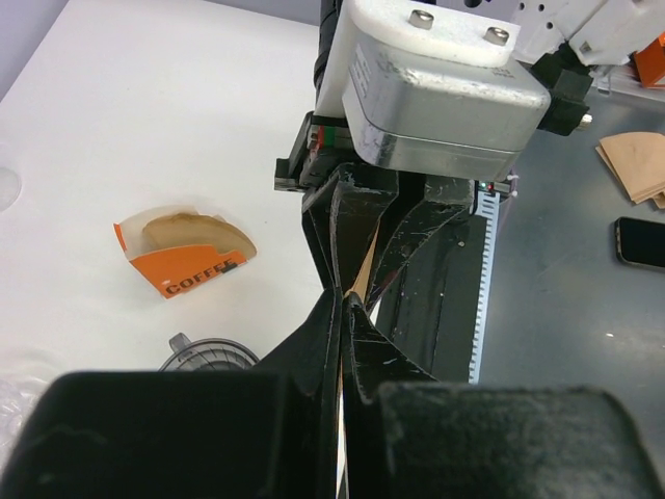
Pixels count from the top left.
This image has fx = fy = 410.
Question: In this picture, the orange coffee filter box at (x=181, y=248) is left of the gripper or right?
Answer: From what I can see, left.

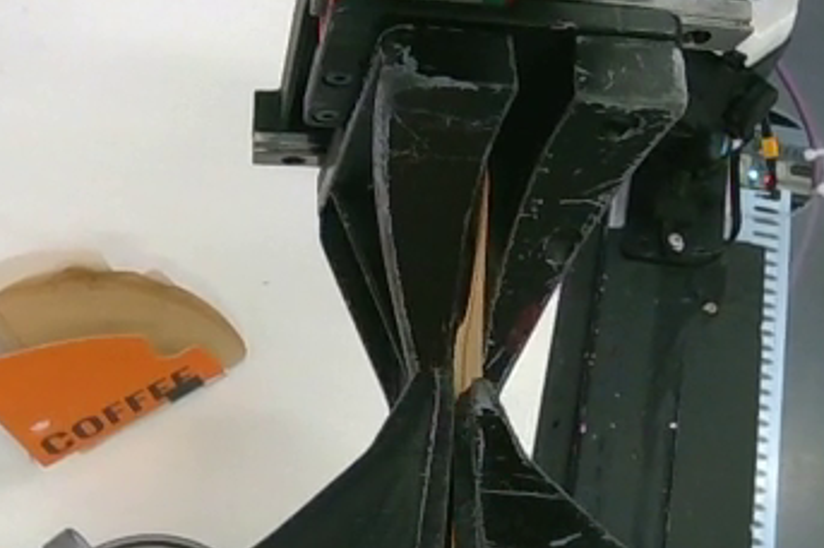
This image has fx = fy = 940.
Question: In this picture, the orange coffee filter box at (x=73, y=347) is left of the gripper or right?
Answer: From what I can see, left.

